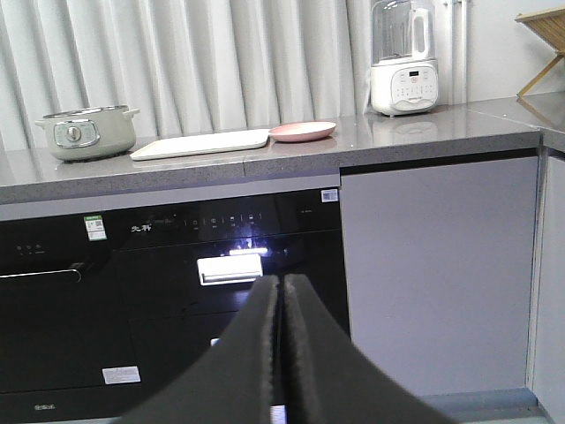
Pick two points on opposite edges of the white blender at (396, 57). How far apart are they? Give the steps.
Physical size ≈ 22.1 cm
Opposite edges: (372, 57), (434, 57)
Size in pixels = 434 - 372 = 62 px
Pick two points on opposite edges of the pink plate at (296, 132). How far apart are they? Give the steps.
Physical size ≈ 19.0 cm
Opposite edges: (270, 135), (333, 128)
Size in pixels = √((333 - 270)² + (135 - 128)²) = 63 px
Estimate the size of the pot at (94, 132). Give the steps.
Physical size ≈ 25.2 cm
Opposite edges: (47, 138), (133, 128)
Size in pixels = √((133 - 47)² + (138 - 128)²) = 87 px
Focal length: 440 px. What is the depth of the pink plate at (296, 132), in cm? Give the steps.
Distance = focal length × physical size / size in pixels = 440 × 19.0 / 63 = 132.7 cm
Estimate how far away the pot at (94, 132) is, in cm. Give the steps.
Distance = focal length × physical size / size in pixels = 440 × 25.2 / 87 = 127.4 cm
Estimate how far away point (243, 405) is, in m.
0.06
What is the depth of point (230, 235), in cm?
111.7
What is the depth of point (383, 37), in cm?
150.5
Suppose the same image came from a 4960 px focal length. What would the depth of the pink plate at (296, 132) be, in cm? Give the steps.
Distance = focal length × physical size / size in pixels = 4960 × 19.0 / 63 = 1495.9 cm
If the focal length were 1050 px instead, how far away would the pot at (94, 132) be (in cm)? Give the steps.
Distance = focal length × physical size / size in pixels = 1050 × 25.2 / 87 = 304.1 cm
